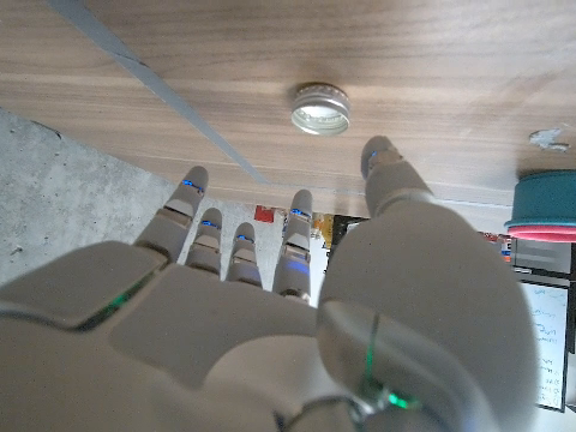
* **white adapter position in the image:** Not in this picture.
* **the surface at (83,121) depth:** 29 centimetres.
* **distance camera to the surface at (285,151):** 28 centimetres.
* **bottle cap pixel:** (321,108)
